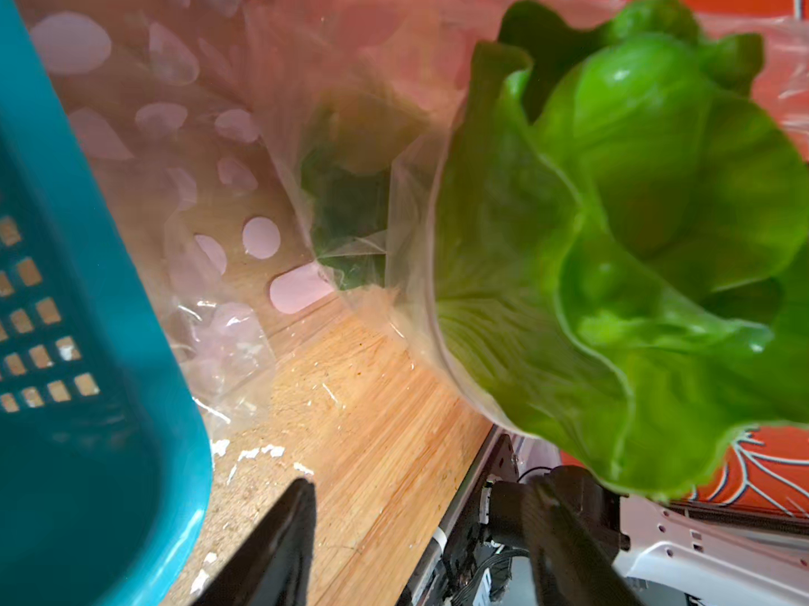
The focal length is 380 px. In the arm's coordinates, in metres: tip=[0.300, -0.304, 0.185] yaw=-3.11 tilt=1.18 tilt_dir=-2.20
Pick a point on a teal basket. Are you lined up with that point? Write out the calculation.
Teal basket: at (43, 449)
Spot straight below the gripper: (136, 463)
Gap right in the image ~ -0.048 m
Gap up in the image ~ 0.009 m
Image right, in the arm's axes = (cos(yaw), sin(yaw)) = (cos(-3.11), sin(-3.11)) = (-1.000, -0.032)
Image up, in the arm's axes = (-sin(yaw), cos(yaw)) = (0.032, -1.000)
Move = gap right * image right + gap up * image up = -0.048 * (-1.000, -0.032) + 0.009 * (0.032, -1.000) = (0.048, -0.007) m
New position = tip + move = (0.300, -0.304) + (0.048, -0.007) = (0.348, -0.311) m
Distance to move = sqrt(0.048**2 + (-0.007)**2) = 0.049 m
Lined up (within 0.02 m)? 0.049 >= 0.02, so no
